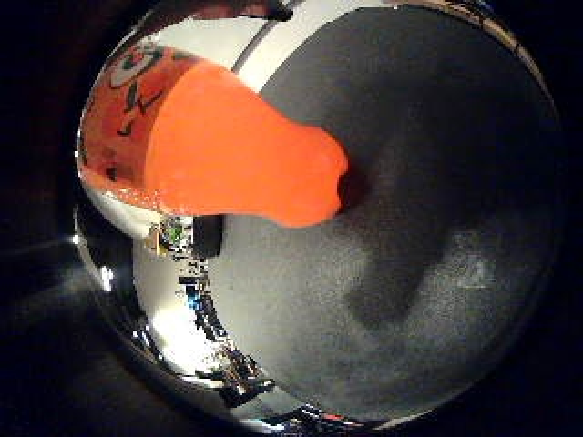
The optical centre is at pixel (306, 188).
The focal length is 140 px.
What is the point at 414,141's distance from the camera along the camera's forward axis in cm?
7.5

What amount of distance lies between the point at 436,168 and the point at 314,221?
3.19 inches

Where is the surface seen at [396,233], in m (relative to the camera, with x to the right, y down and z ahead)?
(0.045, 0.028, 0.072)

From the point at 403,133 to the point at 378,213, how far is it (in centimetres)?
5.7

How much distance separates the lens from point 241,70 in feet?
1.263

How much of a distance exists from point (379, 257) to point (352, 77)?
174mm

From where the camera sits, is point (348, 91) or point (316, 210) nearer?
point (316, 210)

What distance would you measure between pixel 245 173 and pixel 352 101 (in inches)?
4.91

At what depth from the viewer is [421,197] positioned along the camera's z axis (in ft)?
0.218

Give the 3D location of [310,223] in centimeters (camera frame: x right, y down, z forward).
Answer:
(-0.5, 2.4, 8.8)

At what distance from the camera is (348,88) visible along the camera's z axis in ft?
0.415

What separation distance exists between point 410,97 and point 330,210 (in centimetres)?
10.4

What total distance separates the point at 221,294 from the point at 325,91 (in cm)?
55.6

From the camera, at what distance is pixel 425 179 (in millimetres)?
67

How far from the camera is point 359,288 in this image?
7.7cm

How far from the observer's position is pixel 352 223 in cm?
9.3

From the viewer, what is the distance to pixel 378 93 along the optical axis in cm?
10.1

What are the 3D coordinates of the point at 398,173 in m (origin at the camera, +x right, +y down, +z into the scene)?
(0.050, -0.008, 0.079)

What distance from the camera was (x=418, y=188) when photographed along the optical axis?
0.226ft

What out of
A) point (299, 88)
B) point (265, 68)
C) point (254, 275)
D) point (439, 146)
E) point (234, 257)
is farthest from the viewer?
point (265, 68)

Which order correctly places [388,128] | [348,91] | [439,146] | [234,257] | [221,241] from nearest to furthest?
[439,146], [388,128], [348,91], [234,257], [221,241]

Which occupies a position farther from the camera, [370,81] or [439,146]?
[370,81]

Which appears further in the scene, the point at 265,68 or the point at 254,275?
the point at 265,68
